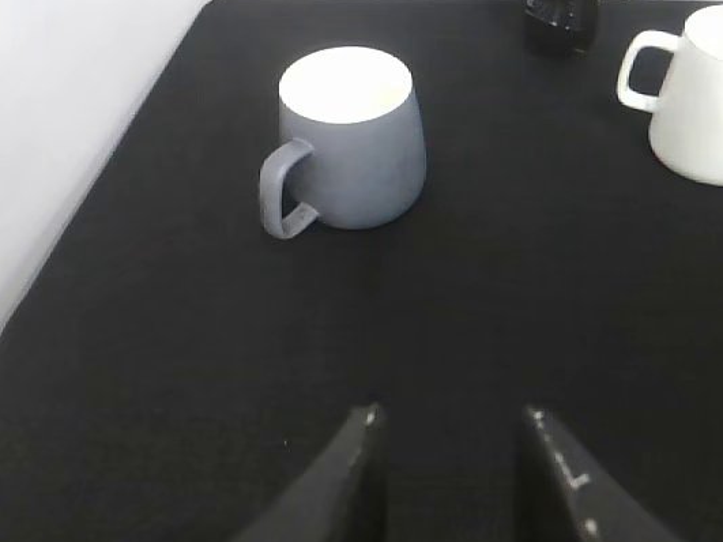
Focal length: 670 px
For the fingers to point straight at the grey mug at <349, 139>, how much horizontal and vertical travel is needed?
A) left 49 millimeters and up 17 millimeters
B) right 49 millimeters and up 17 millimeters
A
